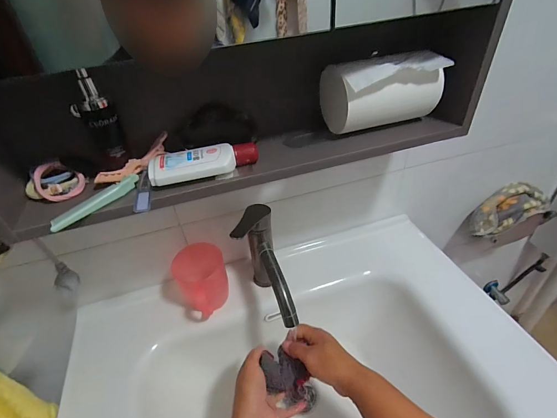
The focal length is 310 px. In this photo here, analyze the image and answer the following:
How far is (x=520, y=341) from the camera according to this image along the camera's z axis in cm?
49.5

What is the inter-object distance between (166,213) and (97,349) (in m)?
0.265

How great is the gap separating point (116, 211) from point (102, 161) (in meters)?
0.081

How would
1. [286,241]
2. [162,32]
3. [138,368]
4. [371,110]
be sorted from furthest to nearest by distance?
1. [162,32]
2. [286,241]
3. [138,368]
4. [371,110]

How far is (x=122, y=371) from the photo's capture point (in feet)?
1.671

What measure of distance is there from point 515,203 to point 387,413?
0.650 meters

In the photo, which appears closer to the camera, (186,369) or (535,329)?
(186,369)

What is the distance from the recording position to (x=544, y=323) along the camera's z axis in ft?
4.475

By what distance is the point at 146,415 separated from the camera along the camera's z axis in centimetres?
45.1

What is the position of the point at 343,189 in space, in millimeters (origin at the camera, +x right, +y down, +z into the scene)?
(135, -40, 661)

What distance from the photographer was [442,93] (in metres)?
0.440

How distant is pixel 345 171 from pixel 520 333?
1.323ft

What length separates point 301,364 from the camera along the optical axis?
0.454 meters

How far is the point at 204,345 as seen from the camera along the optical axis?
0.551 m

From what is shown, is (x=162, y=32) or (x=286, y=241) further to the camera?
(x=162, y=32)

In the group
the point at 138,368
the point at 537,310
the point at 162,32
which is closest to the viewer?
the point at 138,368

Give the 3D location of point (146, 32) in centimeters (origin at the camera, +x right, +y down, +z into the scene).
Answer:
(-29.6, -39.3, 72.8)

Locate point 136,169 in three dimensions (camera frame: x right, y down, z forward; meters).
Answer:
(-0.183, -0.050, 0.409)

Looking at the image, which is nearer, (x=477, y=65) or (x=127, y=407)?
(x=477, y=65)

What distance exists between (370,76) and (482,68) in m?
0.151

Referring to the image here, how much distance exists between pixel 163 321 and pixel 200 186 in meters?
0.321

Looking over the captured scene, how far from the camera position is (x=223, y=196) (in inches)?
22.65

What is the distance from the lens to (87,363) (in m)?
0.516
